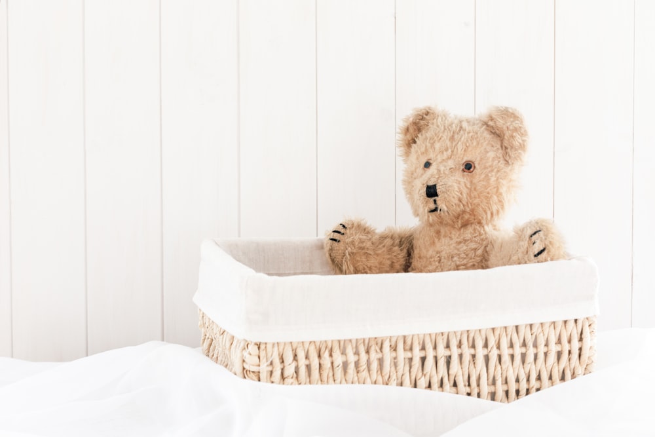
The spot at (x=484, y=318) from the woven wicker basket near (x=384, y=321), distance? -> 3.9 inches
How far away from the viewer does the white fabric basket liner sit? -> 29.8 inches
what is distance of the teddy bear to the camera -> 35.7 inches
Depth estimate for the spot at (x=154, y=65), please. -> 42.2 inches
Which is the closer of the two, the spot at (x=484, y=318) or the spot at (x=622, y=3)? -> The spot at (x=484, y=318)
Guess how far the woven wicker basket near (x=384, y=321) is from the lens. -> 30.0 inches
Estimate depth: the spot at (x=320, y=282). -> 29.4 inches
